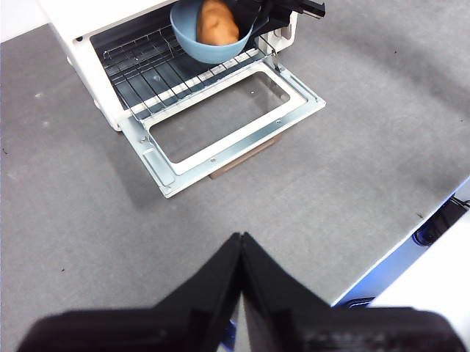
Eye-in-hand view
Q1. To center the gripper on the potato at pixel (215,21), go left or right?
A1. Left.

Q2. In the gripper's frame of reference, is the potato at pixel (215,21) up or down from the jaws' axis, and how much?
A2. Up: 11.1 cm.

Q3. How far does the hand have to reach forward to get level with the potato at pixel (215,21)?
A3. 42.0 cm.

